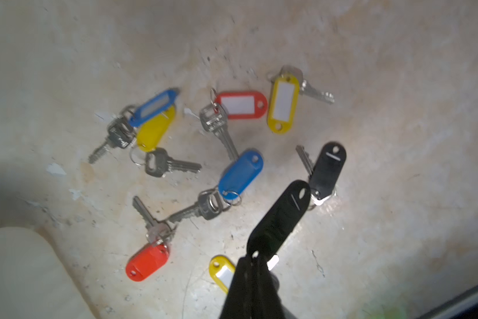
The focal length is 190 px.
What's the actual width across the plastic tag located at (x=242, y=172) (metres)? Return JSON.
Answer:
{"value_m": 0.023}
What is the distance between the plastic tag located at (x=242, y=172) and the red-tagged key located at (x=149, y=259), measured point to point (metres)? Return JSON.
Answer:
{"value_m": 0.122}
How long is it, the plastic tag located at (x=242, y=172) (metres)? Return JSON.
Answer:
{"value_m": 0.050}
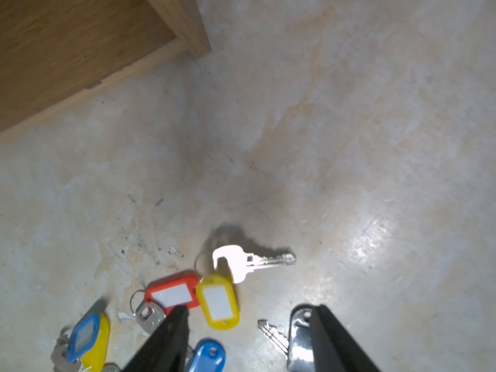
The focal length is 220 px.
What's the actual width across the yellow-tagged key located at (x=214, y=289) (metres)? Return JSON.
Answer:
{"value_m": 0.023}
What is the distance between the yellow-tagged key located at (x=214, y=289) and the red-tagged key located at (x=173, y=291), measured point to point (metres)? Return JSON.
Answer:
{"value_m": 0.041}
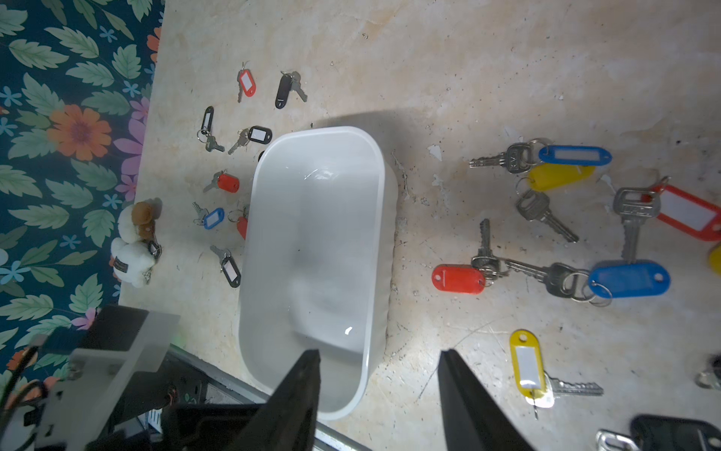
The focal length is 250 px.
What is the distance between the red-tagged key located at (x=454, y=277) and the plastic tag located at (x=639, y=279), measured point to point (metres)? Return JSON.
Answer:
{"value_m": 0.129}
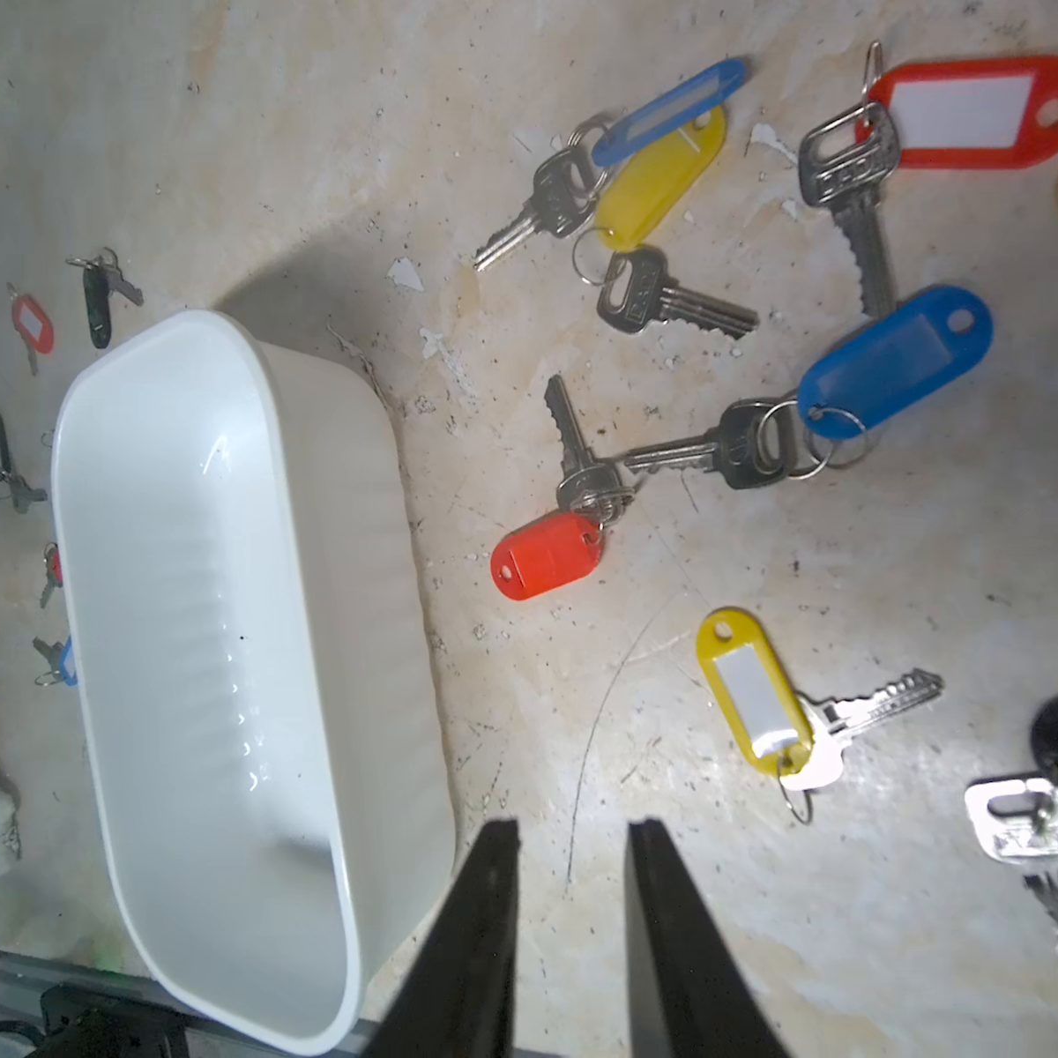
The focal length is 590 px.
What is the distance between the shallow white plastic storage box located at (x=242, y=604) and the red-tagged key located at (x=555, y=548), measured point to point (metres)? Return JSON.
Answer:
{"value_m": 0.190}
